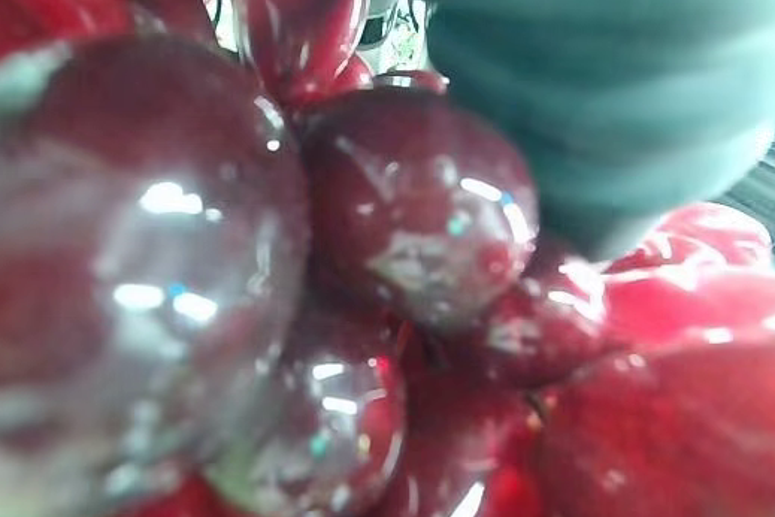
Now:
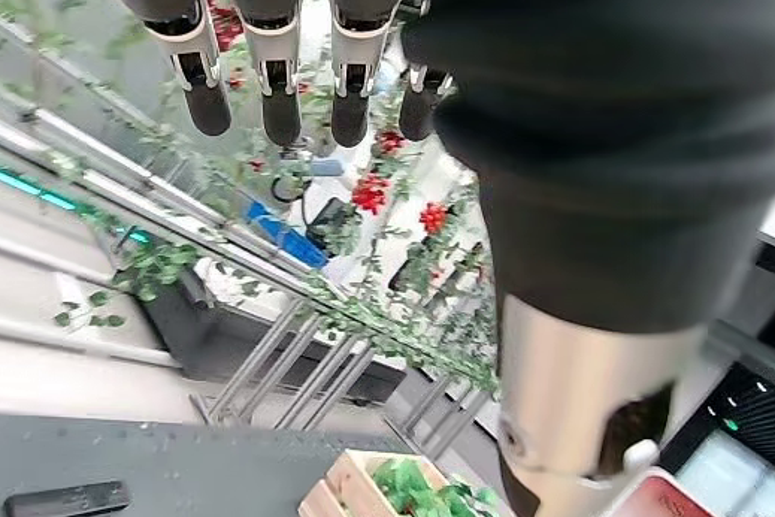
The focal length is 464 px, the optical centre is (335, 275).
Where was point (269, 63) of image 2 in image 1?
moved
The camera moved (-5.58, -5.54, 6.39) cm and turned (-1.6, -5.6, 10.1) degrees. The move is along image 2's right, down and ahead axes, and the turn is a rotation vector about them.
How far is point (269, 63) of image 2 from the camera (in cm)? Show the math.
Match in image 1: it moved, so can't triangulate
Depth ≈ 15.5 cm
